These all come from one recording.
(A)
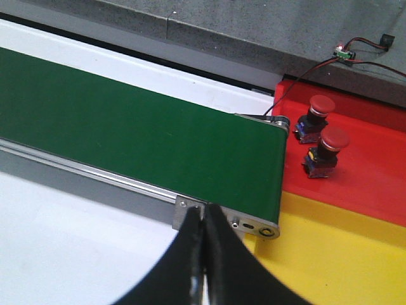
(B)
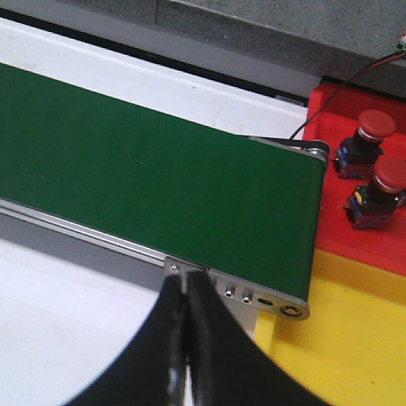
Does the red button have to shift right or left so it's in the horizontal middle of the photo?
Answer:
left
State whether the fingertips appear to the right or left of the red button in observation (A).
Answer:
left
